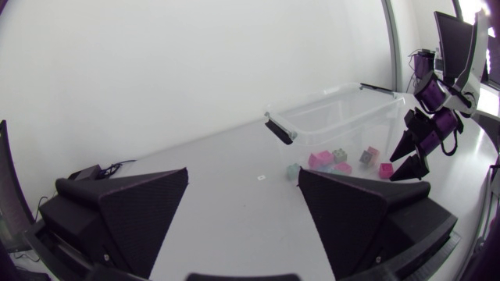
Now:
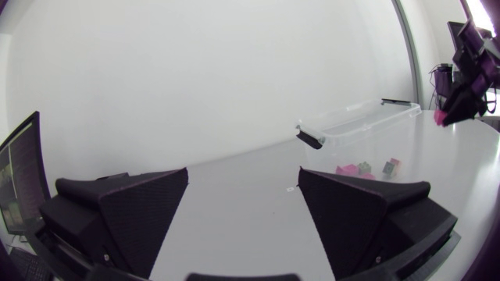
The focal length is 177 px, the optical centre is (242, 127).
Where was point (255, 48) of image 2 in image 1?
[223, 24]
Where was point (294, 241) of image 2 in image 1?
[266, 238]
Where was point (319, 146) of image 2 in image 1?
[290, 141]
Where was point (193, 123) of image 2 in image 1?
[158, 108]
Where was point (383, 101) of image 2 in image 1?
[361, 85]
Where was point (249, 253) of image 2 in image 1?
[222, 252]
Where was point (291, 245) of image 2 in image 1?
[264, 243]
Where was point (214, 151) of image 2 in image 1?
[182, 135]
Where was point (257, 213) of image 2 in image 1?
[227, 206]
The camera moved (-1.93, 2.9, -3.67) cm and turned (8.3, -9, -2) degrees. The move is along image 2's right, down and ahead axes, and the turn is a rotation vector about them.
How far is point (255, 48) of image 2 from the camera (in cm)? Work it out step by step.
Same point in image 1: (223, 24)
Lens distortion: too large to triangulate
Depth by eye ≈ 73.7 cm
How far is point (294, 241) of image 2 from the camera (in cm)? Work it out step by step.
Same point in image 1: (266, 238)
Lens distortion: too large to triangulate
Depth by eye ≈ 26.4 cm
